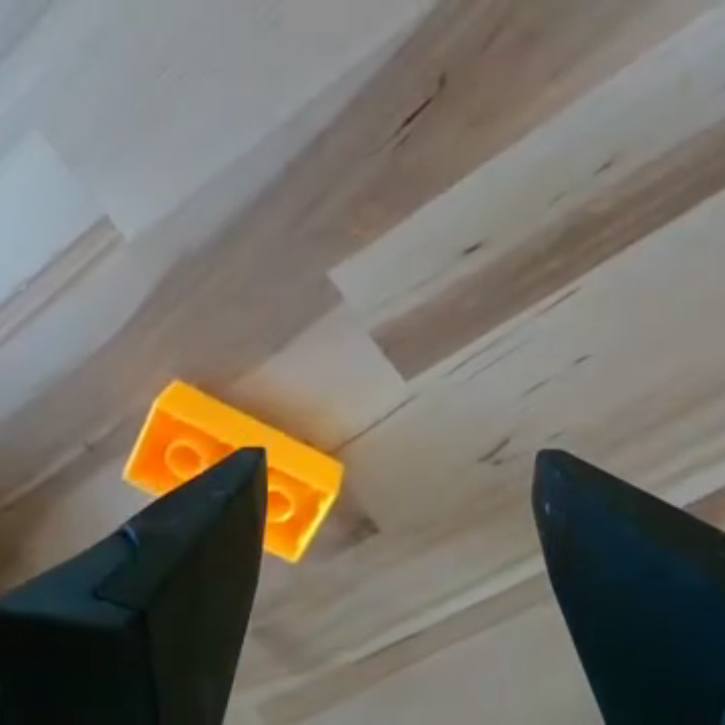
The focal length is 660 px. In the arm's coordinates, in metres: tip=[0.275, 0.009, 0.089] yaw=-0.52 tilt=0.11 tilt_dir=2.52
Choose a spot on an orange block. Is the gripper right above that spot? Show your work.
Orange block: at (198, 429)
Going straight down, the gripper lands at: (423, 320)
Gap right in the picture ≈ -0.070 m
Gap up in the picture ≈ -0.033 m
Picture right, in the arm's axes = (cos(yaw), sin(yaw)) = (cos(-0.52), sin(-0.52)) = (0.868, -0.497)
Picture up, in the arm's axes = (-sin(yaw), cos(yaw)) = (0.497, 0.868)
Move = gap right × picture right + gap up × picture up = -0.070 × (0.868, -0.497) + (-0.033) × (0.497, 0.868) = (-0.077, 0.006) m
Target = tip + move = (0.275, 0.009) + (-0.077, 0.006) = (0.198, 0.015) m
Length of the move = √((-0.077)² + 0.006²) = 0.077 m
Lined up (within 0.02 m)? 0.077 ≥ 0.02, so no
